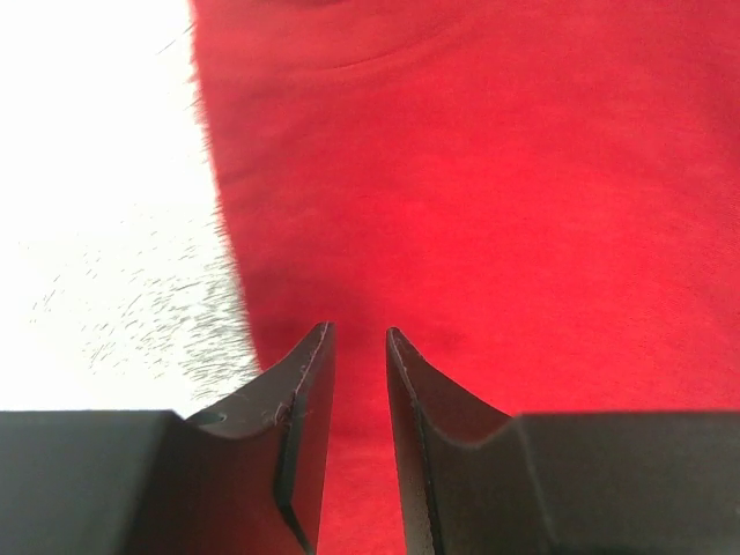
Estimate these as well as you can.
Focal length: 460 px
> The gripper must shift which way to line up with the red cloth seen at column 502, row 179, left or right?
right
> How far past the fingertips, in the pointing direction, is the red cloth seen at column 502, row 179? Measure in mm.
45 mm
